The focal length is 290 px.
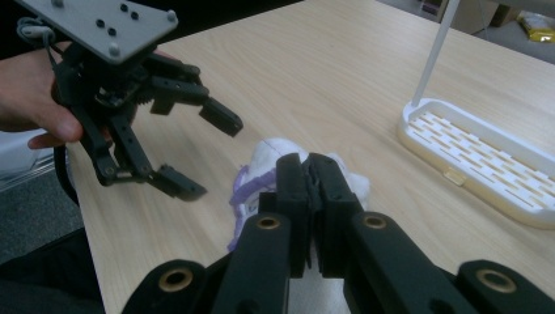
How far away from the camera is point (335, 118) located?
333 millimetres

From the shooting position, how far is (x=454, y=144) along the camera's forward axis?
11.10 inches

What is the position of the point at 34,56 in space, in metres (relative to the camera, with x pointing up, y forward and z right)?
(0.074, 0.209, -0.179)

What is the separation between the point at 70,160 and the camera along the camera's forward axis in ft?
0.998

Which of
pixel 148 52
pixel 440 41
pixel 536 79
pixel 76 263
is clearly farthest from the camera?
pixel 536 79

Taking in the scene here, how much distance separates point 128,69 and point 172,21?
4.6cm

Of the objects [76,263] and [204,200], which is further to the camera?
[76,263]

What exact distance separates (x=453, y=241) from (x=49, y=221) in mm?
1277

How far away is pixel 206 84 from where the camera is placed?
0.390 metres

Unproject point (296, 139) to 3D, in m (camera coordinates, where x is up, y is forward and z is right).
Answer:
(0.019, 0.312, 0.021)

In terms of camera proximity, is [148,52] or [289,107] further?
[289,107]

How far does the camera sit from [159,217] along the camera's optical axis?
0.829ft

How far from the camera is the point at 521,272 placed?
20.8cm

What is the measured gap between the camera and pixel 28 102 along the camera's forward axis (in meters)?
0.197

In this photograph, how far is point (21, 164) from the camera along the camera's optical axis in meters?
1.130

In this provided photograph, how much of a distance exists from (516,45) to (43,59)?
2206mm

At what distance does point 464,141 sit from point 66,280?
17.64 inches
